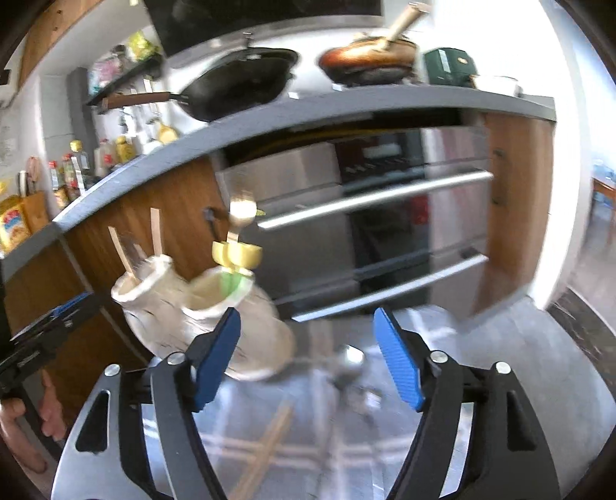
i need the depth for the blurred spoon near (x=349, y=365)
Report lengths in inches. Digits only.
9.1
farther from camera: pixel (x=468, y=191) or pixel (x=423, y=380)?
pixel (x=468, y=191)
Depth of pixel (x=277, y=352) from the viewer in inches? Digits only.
9.8
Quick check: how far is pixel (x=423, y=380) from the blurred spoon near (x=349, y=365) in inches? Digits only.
7.3
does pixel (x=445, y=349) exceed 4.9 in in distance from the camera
yep
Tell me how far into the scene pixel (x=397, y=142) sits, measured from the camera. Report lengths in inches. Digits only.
15.2
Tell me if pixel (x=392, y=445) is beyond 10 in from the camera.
nope
